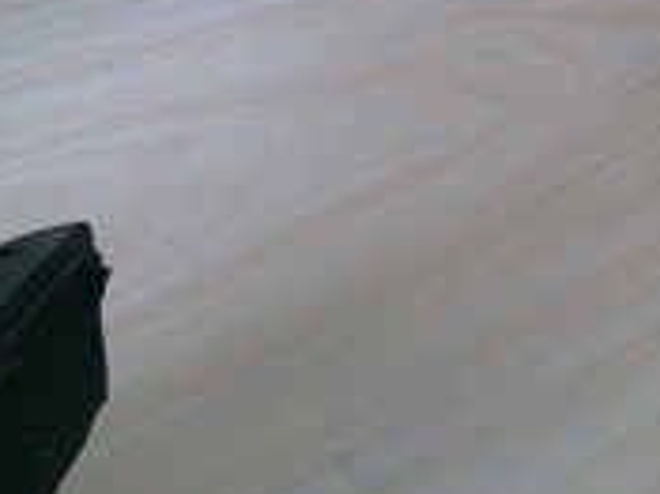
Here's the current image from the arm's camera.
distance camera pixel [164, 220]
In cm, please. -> 24.1
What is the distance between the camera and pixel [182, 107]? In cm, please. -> 24.4
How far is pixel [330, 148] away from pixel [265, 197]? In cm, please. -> 2.7
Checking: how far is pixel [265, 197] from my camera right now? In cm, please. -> 25.2
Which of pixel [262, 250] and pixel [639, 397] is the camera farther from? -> pixel [639, 397]
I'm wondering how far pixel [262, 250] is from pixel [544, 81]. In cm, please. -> 12.2
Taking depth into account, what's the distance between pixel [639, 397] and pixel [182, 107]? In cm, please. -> 19.2
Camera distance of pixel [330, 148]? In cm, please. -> 26.1
